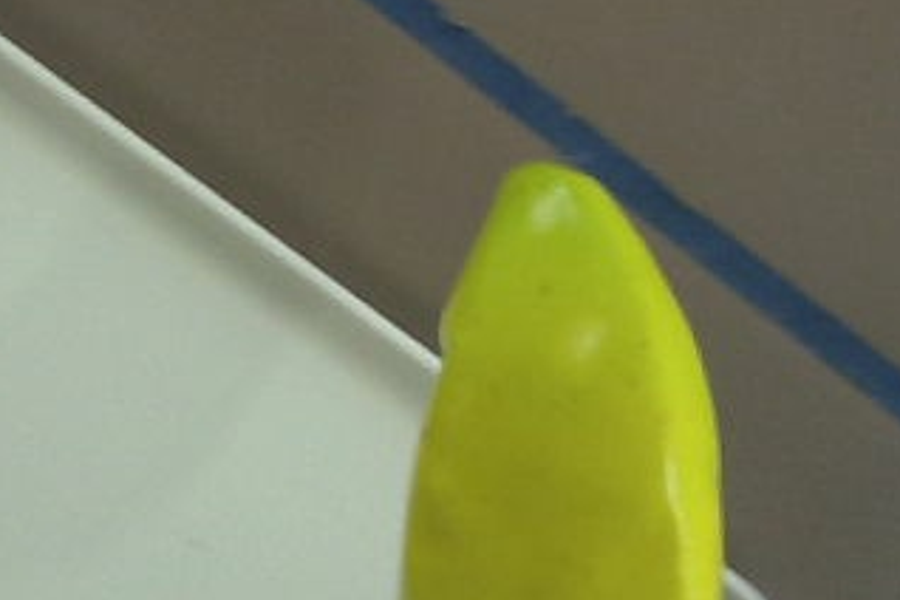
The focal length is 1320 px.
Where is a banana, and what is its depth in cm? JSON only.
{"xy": [561, 567], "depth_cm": 12.9}
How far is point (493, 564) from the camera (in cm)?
13.1
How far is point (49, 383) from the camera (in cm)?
27.3
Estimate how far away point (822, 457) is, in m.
0.293
